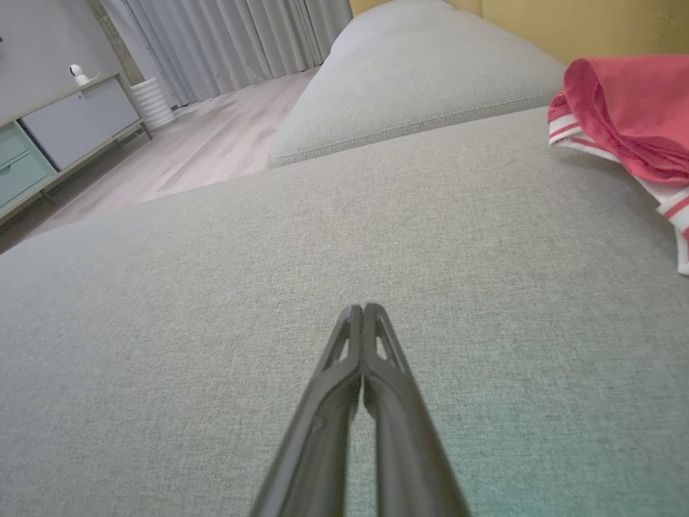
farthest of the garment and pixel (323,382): the garment
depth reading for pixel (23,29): 231 cm
